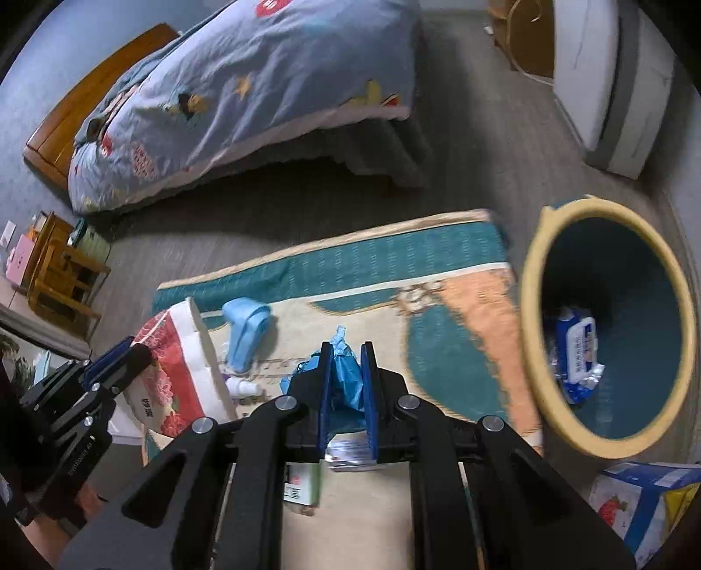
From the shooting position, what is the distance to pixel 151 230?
0.97 metres

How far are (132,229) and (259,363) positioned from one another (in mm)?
1374

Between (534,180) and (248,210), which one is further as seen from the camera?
(248,210)

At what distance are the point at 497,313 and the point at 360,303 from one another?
0.13 m

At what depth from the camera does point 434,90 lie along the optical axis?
76.8 cm

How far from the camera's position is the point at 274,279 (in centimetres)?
30.7

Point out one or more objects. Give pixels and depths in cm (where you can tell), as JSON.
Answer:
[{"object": "small white bottle", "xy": [243, 386], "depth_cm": 25.4}, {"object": "blue face mask", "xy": [246, 324], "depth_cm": 25.9}, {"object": "blue-and-white packet", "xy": [578, 346]}, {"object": "yellow-rimmed teal bin", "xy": [547, 245], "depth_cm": 19.4}, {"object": "crumpled blue glove", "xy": [345, 373], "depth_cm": 11.6}, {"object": "patterned rug", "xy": [438, 333], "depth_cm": 23.0}]

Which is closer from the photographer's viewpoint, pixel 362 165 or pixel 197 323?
pixel 197 323

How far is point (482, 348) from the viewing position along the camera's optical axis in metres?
0.21

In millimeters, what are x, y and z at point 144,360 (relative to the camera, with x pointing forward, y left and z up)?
(139, 137, -50)

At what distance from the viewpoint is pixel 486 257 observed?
238 mm

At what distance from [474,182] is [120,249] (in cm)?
161.4

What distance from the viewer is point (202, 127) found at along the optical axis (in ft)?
1.48

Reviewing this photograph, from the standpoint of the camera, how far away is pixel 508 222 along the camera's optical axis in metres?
0.49

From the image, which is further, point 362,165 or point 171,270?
point 171,270

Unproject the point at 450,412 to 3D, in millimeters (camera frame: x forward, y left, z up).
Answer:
(199, -87, -106)

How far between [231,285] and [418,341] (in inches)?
9.22

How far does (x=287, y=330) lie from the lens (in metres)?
0.28
